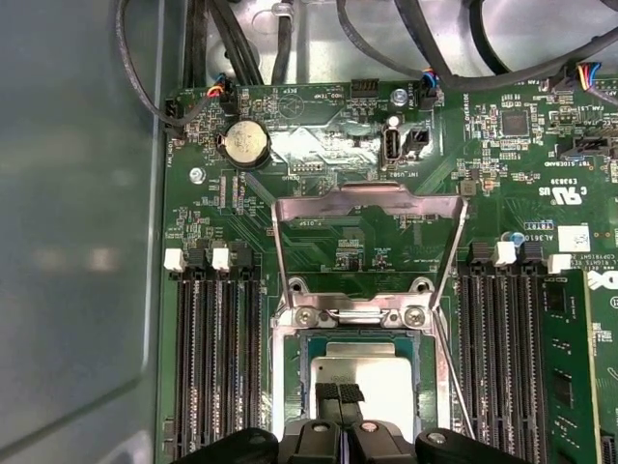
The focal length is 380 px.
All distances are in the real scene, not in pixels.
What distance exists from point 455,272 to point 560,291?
0.040m

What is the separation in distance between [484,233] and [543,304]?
3.7cm

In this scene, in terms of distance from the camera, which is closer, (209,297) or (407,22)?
(407,22)

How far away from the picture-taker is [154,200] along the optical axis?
0.574ft

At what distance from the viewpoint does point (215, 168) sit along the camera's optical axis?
0.180m

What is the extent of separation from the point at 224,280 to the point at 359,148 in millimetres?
85

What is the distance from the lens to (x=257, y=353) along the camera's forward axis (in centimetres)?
16.8

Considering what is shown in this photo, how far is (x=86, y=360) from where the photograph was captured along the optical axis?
12.7 cm

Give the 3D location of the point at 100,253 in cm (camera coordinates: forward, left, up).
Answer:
(13.7, 7.4, -0.6)

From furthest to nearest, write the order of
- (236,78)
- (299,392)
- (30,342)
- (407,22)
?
(236,78) → (299,392) → (407,22) → (30,342)

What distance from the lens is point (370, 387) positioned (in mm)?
157

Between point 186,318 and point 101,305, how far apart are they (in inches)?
1.60

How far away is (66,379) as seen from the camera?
118 millimetres

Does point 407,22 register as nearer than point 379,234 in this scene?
Yes

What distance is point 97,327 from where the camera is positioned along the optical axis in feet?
0.437

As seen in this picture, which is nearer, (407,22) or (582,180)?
(407,22)

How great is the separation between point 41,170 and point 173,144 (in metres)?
0.079

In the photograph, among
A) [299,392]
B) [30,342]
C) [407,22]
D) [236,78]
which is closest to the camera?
[30,342]

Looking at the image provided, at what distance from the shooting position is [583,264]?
0.540ft

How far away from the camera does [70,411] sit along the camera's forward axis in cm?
11.9

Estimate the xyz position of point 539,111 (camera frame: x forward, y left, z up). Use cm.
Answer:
(17.3, -10.6, 5.7)

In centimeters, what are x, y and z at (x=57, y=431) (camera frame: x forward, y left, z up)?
(11.3, 7.5, -5.8)

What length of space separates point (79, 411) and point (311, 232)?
0.356ft
